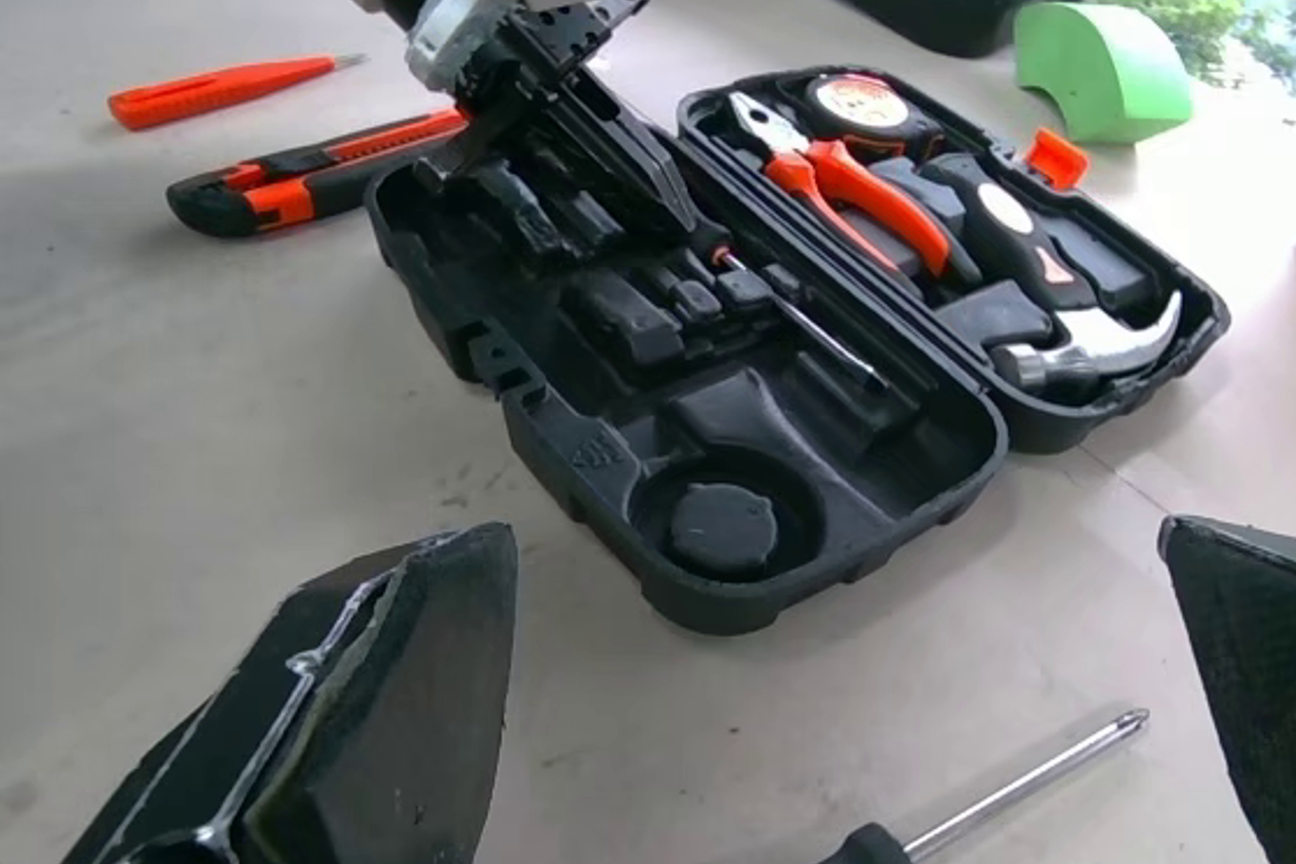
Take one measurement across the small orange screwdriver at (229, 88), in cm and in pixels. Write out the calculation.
Physical size ≈ 11.3 cm
Edges: (113, 115), (348, 61)
Apparent size = √((348 - 113)² + (115 - 61)²) = 241 px
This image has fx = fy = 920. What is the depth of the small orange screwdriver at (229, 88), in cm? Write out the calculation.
Depth = focal length × physical size / apparent size = 920 × 11.3 / 241 = 43.1 cm
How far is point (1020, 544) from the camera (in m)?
0.308
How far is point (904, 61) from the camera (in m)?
0.544
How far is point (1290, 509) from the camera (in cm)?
33.3
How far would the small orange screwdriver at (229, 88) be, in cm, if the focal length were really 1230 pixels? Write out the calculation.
Depth = focal length × physical size / apparent size = 1230 × 11.3 / 241 = 57.7 cm
